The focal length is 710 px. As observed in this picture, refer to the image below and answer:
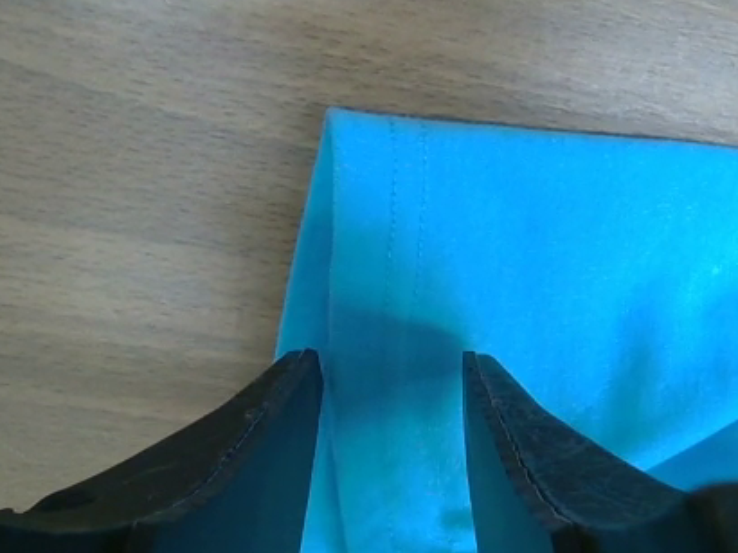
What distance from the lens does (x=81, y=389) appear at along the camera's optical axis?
16.3 cm

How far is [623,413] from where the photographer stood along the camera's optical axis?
0.16 m

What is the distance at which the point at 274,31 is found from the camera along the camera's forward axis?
0.14 metres

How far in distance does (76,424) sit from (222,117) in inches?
3.10

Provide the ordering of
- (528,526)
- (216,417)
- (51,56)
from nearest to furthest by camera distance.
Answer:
(528,526), (216,417), (51,56)

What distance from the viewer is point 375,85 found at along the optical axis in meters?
0.14

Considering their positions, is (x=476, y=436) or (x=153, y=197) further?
(x=153, y=197)

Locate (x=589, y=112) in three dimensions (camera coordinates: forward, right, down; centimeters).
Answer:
(14.6, 4.7, -3.5)

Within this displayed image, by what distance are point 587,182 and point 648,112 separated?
0.78 inches

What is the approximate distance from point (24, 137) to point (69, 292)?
0.109 ft

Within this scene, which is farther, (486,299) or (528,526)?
(486,299)

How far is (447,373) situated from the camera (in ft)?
0.53

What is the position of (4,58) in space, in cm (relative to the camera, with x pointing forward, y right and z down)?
(14.1, -7.0, -4.2)

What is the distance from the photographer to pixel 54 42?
0.14 metres

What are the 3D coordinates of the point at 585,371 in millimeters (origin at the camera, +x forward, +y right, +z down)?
(160, 50, 22)

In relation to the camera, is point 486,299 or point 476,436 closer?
point 476,436

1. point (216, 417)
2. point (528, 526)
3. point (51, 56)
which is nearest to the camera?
point (528, 526)

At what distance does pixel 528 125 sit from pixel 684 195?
0.04m

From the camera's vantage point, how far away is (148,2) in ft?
0.46

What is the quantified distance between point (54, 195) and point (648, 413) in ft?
0.46

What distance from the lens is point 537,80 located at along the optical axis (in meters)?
0.14

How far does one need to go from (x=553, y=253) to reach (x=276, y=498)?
82 millimetres

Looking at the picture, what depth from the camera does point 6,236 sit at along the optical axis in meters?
0.15
